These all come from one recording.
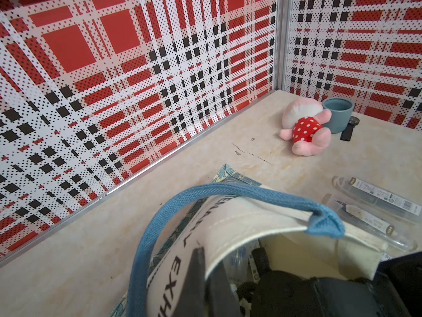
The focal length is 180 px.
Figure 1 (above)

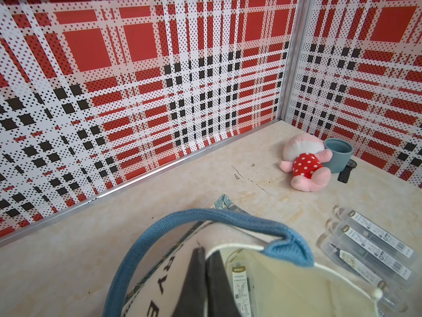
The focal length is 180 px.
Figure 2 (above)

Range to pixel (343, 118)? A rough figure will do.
about 26 inches
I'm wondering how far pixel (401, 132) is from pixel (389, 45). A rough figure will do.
about 9 inches
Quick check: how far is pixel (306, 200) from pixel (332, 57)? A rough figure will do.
about 18 inches
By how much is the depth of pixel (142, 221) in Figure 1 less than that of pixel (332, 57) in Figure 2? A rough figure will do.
6 inches
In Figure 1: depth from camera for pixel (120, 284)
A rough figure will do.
about 14 inches
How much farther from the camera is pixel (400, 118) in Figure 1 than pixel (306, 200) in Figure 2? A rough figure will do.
3 inches
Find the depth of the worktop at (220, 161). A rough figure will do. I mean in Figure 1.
about 22 inches
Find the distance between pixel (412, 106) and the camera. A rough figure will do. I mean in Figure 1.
about 21 inches
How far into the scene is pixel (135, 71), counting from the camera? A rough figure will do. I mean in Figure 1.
about 19 inches
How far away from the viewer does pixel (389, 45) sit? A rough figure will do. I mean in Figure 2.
about 19 inches
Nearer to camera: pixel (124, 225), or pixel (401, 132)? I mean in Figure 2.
pixel (124, 225)
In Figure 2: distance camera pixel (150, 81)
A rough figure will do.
about 19 inches
